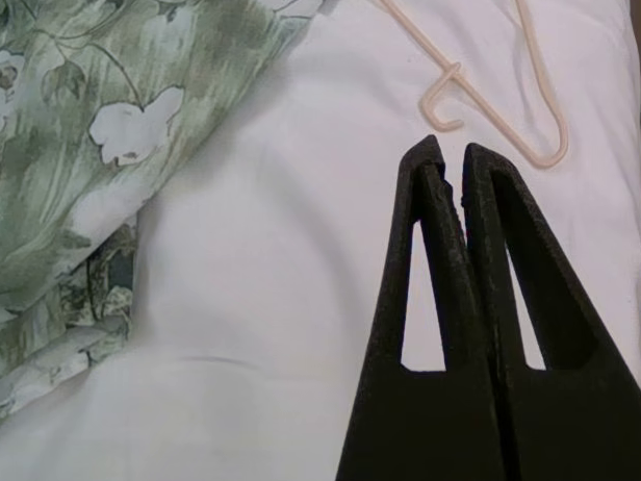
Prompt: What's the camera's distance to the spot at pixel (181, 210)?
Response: 11.8 inches

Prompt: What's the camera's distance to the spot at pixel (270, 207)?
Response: 11.8 inches

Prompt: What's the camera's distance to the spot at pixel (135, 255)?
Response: 11.6 inches

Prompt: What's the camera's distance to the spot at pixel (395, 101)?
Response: 12.4 inches

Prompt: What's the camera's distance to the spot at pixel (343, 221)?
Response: 11.6 inches

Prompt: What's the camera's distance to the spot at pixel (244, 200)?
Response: 11.9 inches

